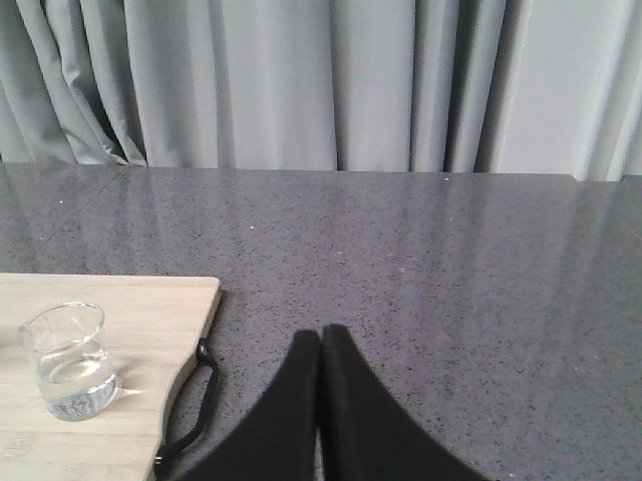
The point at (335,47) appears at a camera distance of 68.1 centimeters.
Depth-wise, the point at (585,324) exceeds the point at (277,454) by 36.8 centimeters.
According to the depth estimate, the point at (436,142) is 73.1 centimeters from the camera.
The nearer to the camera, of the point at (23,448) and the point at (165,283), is the point at (23,448).
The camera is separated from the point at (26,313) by 41.7 centimeters.
